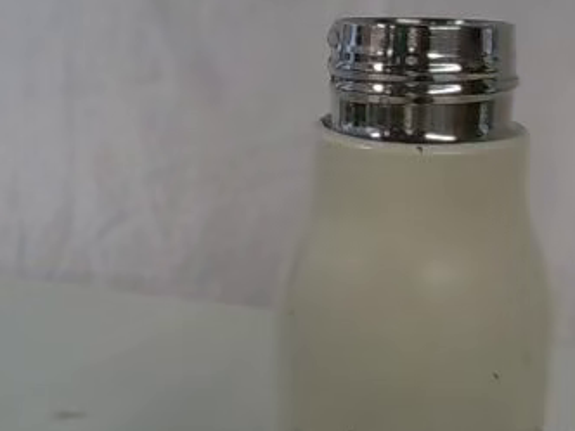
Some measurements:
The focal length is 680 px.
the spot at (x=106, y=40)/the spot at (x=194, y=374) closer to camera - The spot at (x=194, y=374)
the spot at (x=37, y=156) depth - 63 centimeters
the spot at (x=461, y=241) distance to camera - 13 centimeters
